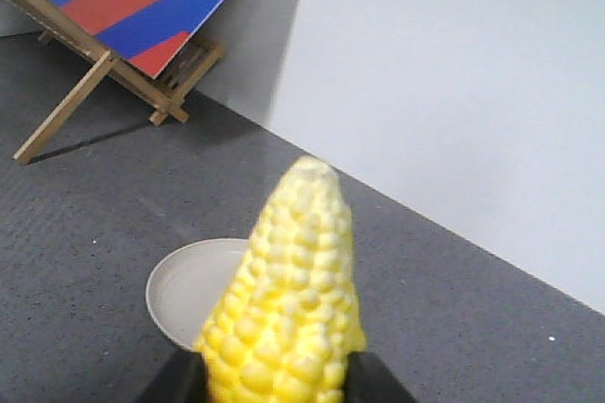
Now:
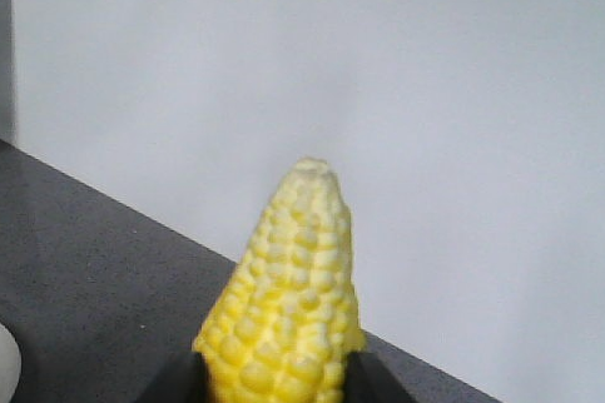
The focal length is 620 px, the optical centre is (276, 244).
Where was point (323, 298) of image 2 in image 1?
moved
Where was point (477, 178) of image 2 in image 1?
out of view
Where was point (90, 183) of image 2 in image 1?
hidden
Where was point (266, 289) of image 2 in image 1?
moved
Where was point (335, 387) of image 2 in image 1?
moved
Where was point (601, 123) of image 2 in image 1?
out of view
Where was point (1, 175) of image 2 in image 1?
[260, 152]
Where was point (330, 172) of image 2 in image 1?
moved
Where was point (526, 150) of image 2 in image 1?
out of view
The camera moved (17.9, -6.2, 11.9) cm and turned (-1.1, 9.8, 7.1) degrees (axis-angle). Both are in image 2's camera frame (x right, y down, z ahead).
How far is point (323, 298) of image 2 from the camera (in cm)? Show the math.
Same point in image 1: it moved, so can't triangulate
Depth ≈ 10.6 cm
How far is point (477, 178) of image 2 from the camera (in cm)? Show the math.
Same point in image 1: out of view, so can't triangulate
Depth ≈ 59.5 cm
